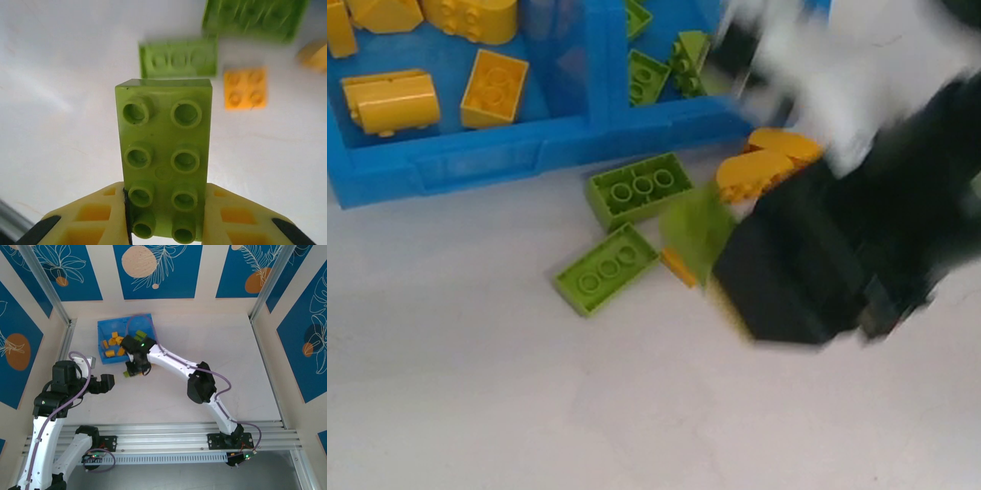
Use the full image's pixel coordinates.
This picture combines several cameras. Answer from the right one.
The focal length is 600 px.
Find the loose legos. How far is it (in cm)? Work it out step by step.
Location: (604, 267)
Edges: (589, 250), (619, 288)
Apparent size = sqrt((619 - 589)^2 + (288 - 250)^2) = 48 px
Actual size: about 3.0 cm
Depth = focal length * actual size / apparent size = 600 * 3.0 / 48 = 37.5 cm
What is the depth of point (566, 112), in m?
0.37
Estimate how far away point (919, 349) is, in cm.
43.4
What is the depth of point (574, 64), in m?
0.34
